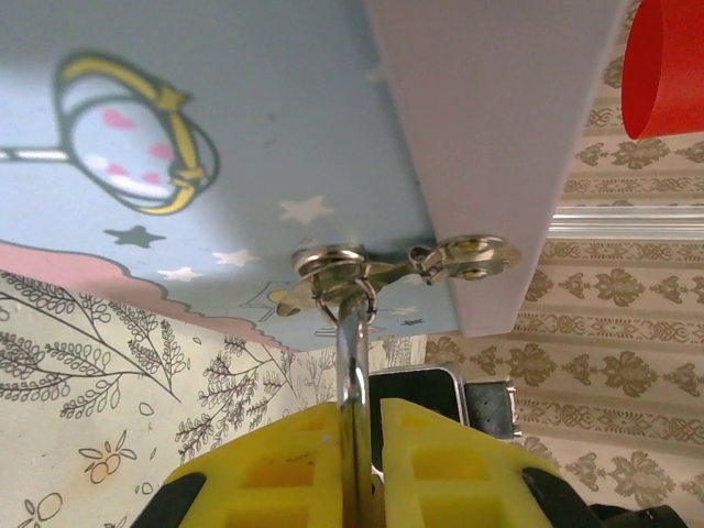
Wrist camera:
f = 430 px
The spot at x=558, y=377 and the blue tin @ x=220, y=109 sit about 70.8 cm from each other.
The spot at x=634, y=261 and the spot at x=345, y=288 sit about 78.3 cm from each other.
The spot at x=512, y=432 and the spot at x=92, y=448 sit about 14.7 cm from each other.
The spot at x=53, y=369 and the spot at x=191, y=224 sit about 6.5 cm from each other.
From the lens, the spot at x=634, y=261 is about 70.1 cm away.
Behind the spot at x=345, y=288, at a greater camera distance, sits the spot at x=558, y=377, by 57.5 cm.
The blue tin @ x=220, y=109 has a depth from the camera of 4.0 cm.
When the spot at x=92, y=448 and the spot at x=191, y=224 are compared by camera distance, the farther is the spot at x=92, y=448.
